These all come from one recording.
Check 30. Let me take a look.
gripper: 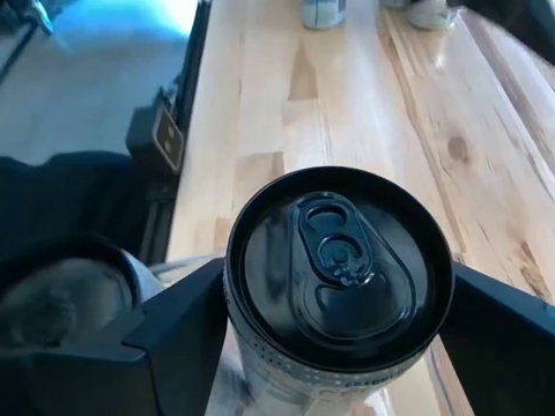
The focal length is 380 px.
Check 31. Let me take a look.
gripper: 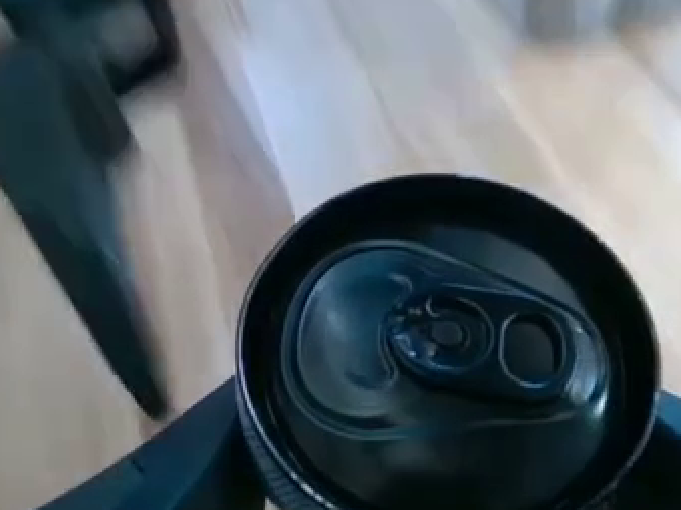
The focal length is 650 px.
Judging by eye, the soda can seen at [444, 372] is 0.09 m from the camera.
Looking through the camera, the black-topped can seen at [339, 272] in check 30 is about 0.08 m away.
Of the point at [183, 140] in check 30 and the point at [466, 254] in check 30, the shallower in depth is the point at [466, 254] in check 30.
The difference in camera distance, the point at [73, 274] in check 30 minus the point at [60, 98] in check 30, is -1.88 m.
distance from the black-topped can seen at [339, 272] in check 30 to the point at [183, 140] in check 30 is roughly 0.30 m
